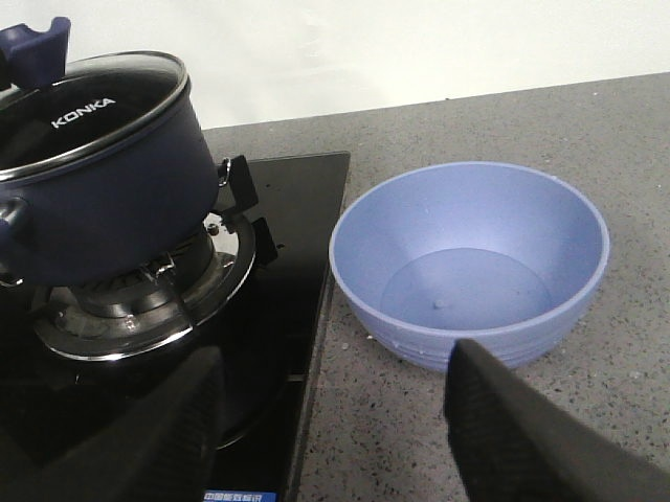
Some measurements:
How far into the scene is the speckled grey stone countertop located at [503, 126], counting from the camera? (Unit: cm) 51.5
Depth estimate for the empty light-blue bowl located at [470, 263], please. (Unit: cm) 36.3
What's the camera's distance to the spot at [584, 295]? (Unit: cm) 23.7
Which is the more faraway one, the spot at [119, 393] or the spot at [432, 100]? spot at [432, 100]
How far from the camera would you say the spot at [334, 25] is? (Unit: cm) 54.5
